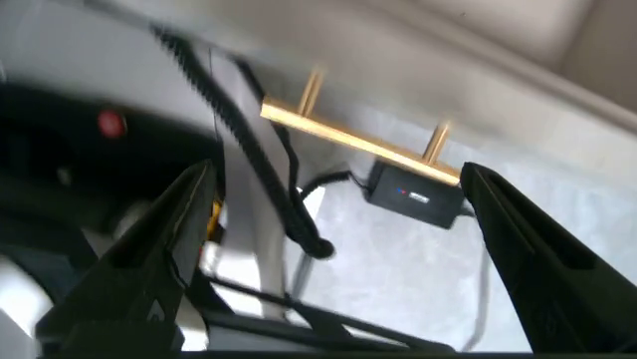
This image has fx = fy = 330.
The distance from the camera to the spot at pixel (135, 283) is 72 mm.
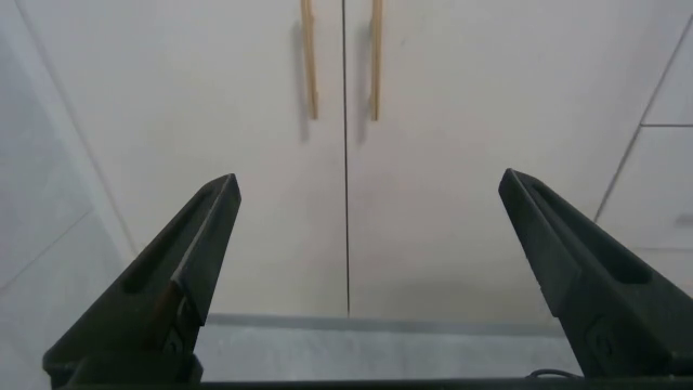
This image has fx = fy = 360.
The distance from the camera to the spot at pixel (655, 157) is 506 mm.
